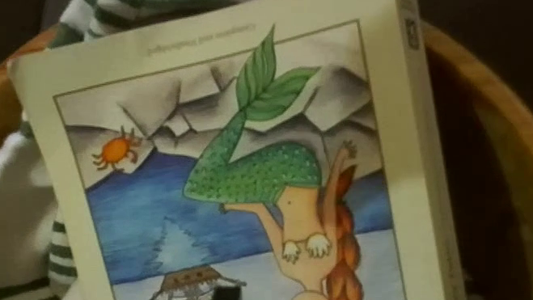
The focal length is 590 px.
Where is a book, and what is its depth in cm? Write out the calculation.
Pixel: (231, 122)
Edges: (81, 289), (447, 192)
Size in the image = √((447 - 81)² + (289 - 192)²) = 379 px
True size ≈ 13.2 cm
Distance from the camera = focal length × true size / size in the image = 590 × 13.2 / 379 = 20.5 cm
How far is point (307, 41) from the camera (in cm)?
18.6
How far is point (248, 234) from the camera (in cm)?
20.0
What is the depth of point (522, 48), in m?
0.313
